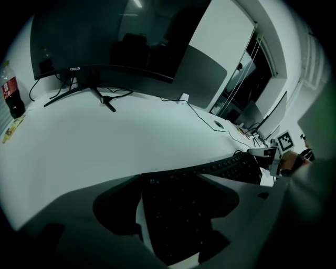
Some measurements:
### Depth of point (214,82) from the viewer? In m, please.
Roughly 0.310m.

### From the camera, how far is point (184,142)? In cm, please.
Looks like 20.2cm.

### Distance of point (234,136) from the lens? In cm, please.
About 38.4cm from the camera.

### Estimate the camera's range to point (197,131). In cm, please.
Close to 26.4cm.

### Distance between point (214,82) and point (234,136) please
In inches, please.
Approximately 12.5in.

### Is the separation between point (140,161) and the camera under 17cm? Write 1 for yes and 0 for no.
1

